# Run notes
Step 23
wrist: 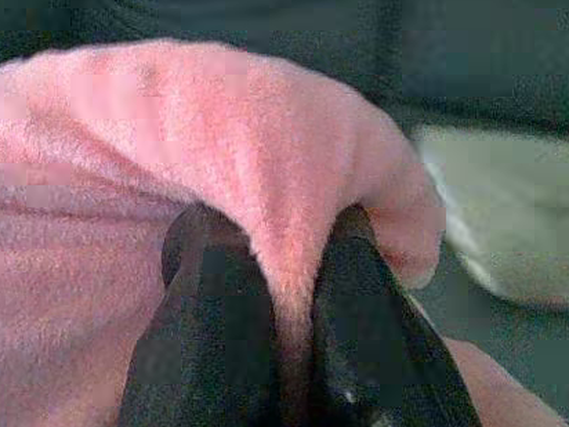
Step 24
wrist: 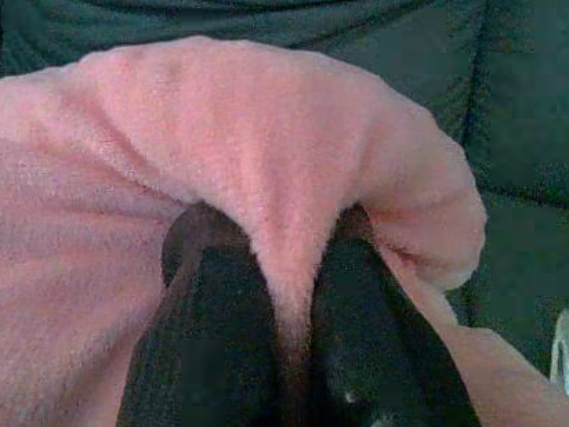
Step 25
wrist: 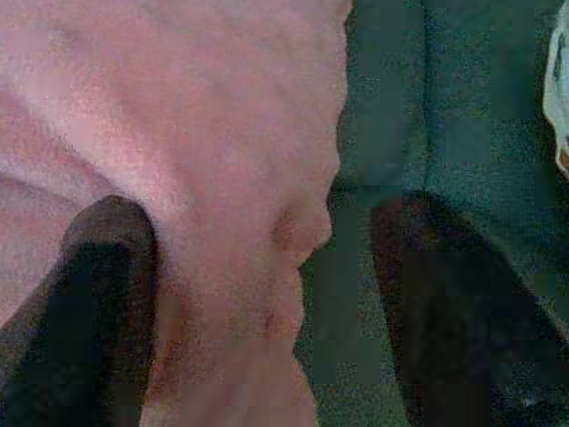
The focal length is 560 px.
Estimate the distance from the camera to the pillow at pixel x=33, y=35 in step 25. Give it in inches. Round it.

4 in

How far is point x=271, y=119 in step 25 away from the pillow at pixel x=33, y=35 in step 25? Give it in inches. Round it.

2 in

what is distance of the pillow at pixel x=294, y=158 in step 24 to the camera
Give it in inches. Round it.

3 in

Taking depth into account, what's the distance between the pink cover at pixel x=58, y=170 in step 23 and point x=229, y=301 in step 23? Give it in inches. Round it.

2 in

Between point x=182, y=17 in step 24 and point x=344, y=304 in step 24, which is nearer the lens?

point x=344, y=304 in step 24

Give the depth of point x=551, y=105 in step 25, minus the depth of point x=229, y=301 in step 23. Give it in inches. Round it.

7 in

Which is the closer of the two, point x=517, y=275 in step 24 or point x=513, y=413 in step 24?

point x=513, y=413 in step 24

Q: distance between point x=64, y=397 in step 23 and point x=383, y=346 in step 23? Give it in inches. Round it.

2 in

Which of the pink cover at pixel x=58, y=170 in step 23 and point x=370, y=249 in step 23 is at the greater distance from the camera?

the pink cover at pixel x=58, y=170 in step 23

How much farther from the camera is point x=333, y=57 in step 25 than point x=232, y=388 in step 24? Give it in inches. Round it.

6 in

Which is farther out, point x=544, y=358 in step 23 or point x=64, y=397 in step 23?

point x=544, y=358 in step 23

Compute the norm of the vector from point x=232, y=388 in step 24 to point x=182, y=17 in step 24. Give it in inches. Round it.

18 in

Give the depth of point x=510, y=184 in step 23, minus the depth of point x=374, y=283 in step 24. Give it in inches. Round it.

19 in

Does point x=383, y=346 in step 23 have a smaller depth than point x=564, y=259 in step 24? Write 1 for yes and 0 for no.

1

